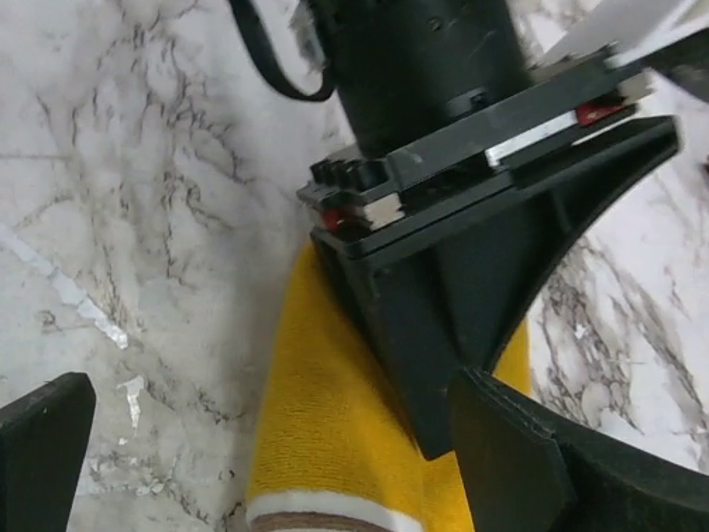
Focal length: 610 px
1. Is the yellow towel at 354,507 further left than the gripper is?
no
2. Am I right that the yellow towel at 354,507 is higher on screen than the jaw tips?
no
